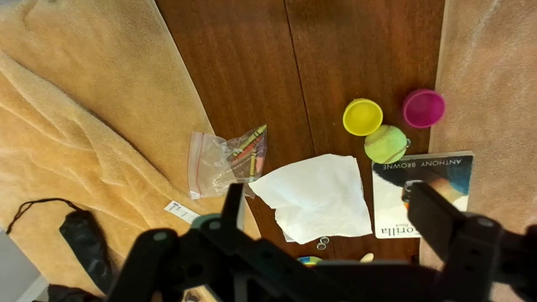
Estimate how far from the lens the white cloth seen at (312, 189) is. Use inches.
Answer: About 22.6in
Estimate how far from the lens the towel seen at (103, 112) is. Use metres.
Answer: About 0.548m
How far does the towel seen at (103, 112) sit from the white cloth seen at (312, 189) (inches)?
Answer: About 15.8in
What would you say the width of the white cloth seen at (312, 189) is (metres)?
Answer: About 0.168m
